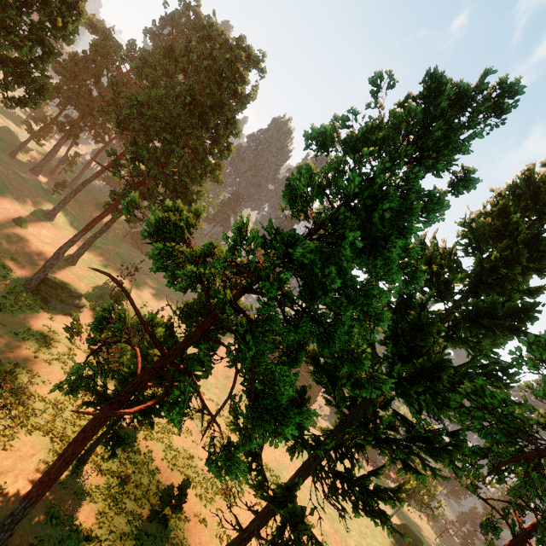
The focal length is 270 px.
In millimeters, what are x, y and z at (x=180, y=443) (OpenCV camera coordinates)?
(-8710, 16015, 25688)

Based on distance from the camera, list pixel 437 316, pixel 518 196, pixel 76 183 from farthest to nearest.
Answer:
pixel 76 183 → pixel 518 196 → pixel 437 316

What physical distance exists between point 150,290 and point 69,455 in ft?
142

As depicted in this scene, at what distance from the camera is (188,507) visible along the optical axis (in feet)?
67.6

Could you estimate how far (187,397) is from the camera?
577cm

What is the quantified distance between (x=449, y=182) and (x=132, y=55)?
63.3 m

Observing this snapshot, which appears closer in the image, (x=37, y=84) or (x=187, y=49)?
(x=37, y=84)

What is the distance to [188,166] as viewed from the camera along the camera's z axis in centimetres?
2884

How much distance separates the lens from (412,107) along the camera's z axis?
7.32 metres

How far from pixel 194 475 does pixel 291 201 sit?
26.4 meters

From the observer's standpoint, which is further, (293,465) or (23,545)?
(293,465)

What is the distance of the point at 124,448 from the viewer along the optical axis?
2058cm

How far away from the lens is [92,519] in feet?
49.2

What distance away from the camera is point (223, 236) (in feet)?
19.3

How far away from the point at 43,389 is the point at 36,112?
70.9 m

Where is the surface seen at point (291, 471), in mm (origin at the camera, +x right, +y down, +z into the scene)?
(2389, 25838, 35562)

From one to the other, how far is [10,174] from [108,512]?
46740mm

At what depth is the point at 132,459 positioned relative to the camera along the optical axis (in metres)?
20.5

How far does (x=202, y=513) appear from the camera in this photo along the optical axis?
2109 centimetres

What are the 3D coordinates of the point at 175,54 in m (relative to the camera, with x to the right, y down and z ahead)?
(-12.43, -27.85, 34.75)

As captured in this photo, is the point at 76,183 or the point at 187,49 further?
the point at 76,183

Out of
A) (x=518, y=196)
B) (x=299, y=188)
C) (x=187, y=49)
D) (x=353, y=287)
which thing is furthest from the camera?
(x=187, y=49)

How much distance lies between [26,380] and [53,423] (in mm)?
3765
